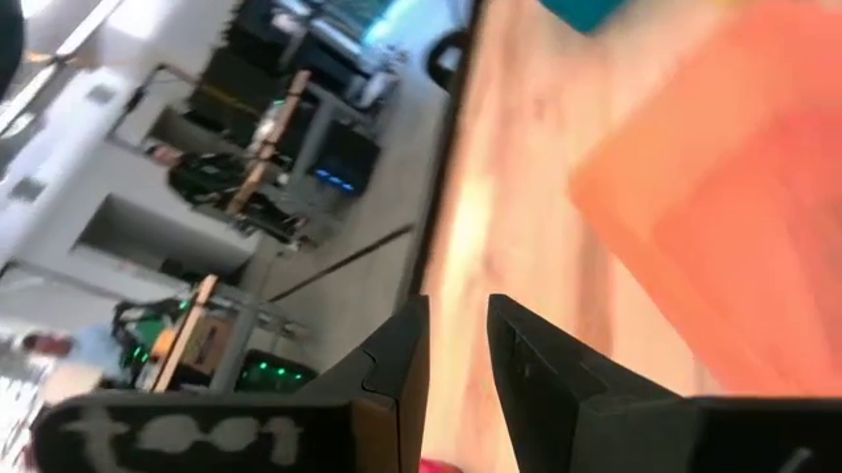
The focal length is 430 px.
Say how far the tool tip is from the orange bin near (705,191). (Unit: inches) 8.7
